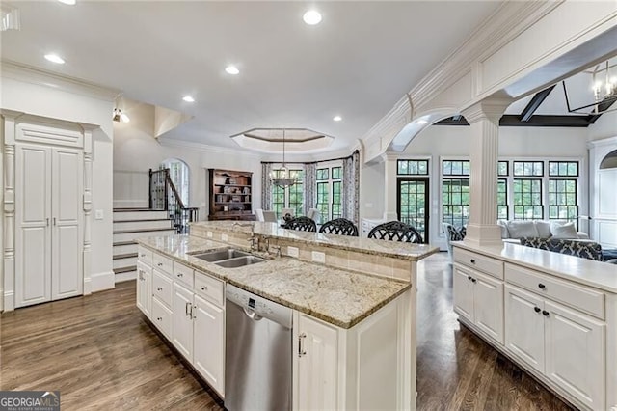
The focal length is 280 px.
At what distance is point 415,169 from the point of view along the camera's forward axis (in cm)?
805

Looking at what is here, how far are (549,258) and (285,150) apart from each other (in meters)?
8.13

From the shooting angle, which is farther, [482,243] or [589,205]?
[589,205]

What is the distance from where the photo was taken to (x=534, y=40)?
6.97ft

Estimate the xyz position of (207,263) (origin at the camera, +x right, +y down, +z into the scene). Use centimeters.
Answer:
(-78, 45, 215)

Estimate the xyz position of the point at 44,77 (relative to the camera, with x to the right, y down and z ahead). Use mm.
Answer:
(-3388, -1641, 3559)

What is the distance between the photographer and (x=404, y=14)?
238 cm

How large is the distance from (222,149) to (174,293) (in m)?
6.97

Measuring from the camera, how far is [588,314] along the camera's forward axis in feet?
5.74

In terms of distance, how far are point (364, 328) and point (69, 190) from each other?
4.33 meters

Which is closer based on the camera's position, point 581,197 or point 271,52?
point 271,52

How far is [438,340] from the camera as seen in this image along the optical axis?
284 cm

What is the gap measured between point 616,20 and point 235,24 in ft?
8.81

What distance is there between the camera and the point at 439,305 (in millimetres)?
3766

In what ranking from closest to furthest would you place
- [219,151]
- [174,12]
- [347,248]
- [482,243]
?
[347,248] < [174,12] < [482,243] < [219,151]

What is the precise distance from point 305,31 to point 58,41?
101 inches

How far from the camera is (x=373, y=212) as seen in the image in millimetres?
7816

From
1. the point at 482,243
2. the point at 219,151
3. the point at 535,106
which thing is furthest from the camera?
the point at 219,151

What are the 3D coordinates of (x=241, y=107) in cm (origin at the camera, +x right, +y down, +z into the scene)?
(-116, -169, 479)

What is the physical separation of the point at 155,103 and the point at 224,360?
14.5 ft

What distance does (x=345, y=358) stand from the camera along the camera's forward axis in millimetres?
1233

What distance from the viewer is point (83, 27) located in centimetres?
262

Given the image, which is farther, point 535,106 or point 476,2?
point 535,106
